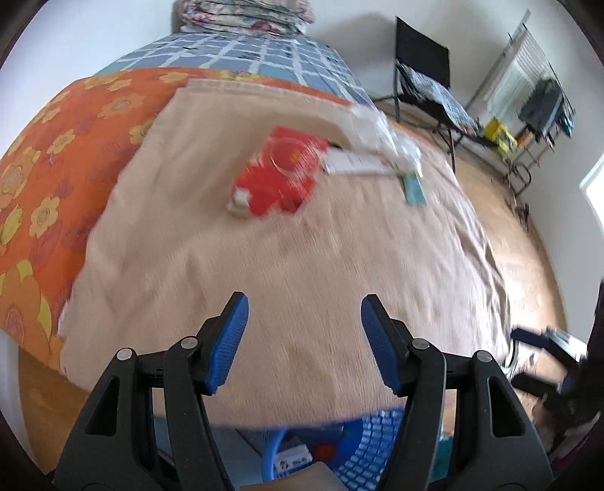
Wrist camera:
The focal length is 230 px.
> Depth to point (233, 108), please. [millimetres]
About 328 millimetres.
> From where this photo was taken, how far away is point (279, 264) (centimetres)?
About 21.7 centimetres.
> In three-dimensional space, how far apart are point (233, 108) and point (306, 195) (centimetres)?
About 23.5 centimetres.
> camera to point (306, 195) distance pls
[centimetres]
About 22.0 centimetres.
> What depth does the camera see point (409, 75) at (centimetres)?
About 102.0 centimetres.
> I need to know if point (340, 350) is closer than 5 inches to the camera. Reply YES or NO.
NO.
